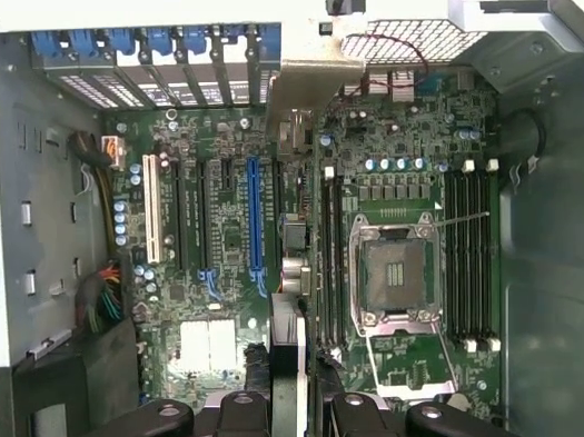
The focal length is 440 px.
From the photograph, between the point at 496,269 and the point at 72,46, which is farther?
the point at 496,269

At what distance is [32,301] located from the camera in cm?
23.2

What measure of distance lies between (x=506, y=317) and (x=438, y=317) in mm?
57

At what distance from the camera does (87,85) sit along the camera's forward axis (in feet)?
0.901

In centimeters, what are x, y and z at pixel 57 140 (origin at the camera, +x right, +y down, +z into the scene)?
(-15.1, -5.0, 27.3)

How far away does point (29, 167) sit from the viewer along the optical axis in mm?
238

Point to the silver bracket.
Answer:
(307, 80)

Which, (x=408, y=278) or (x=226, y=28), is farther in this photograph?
(x=408, y=278)

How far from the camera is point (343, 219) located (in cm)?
36.6

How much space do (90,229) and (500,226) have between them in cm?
33.1

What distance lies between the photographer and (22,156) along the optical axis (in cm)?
23.1

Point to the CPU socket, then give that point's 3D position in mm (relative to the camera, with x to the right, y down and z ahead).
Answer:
(394, 268), at (85, 42, 369)

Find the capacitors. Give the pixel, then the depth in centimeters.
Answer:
(385, 164), 36.2 centimeters

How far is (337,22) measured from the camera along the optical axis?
0.216 metres

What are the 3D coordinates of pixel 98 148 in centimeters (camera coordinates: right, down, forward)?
(-15.3, -5.6, 34.0)

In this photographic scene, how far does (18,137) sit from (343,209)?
0.237 meters

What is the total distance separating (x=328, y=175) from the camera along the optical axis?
351mm

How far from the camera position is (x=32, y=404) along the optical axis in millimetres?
215

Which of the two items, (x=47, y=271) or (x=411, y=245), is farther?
(x=411, y=245)

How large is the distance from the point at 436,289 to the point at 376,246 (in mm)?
63
